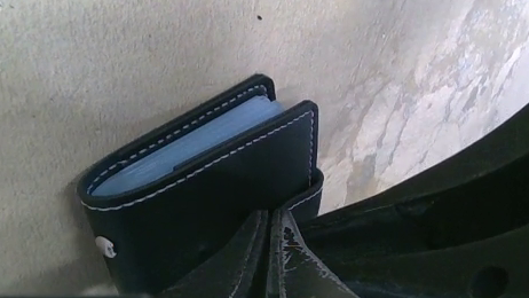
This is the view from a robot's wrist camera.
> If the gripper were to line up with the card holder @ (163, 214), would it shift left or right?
left
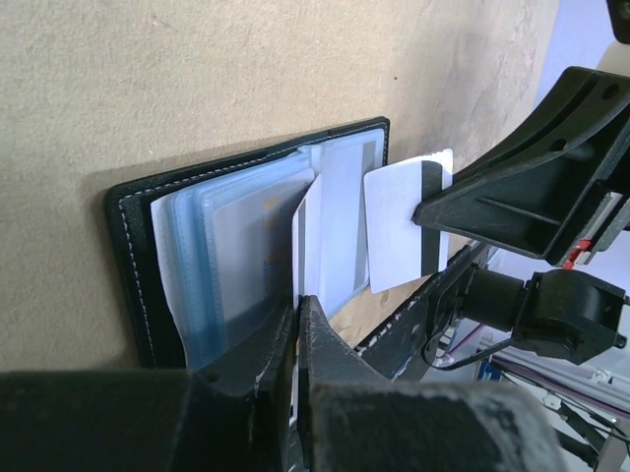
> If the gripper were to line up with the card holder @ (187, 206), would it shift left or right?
left
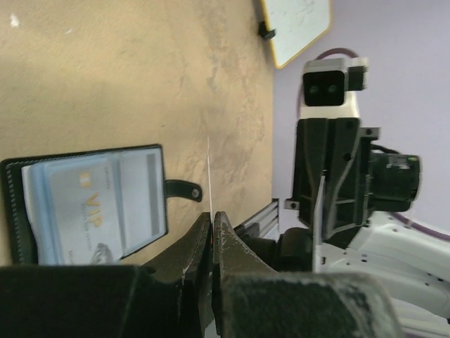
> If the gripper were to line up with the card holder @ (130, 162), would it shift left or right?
left
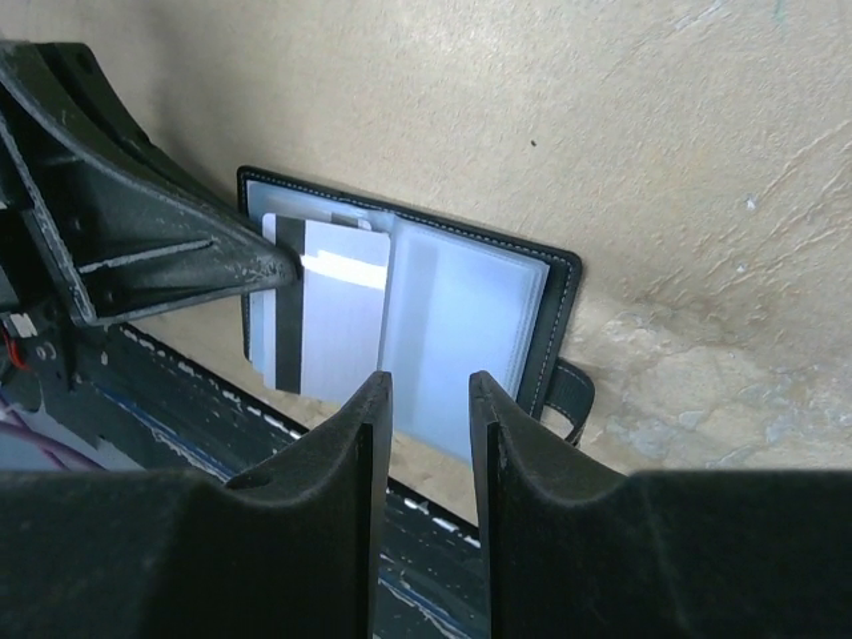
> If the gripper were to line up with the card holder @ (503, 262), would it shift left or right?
right
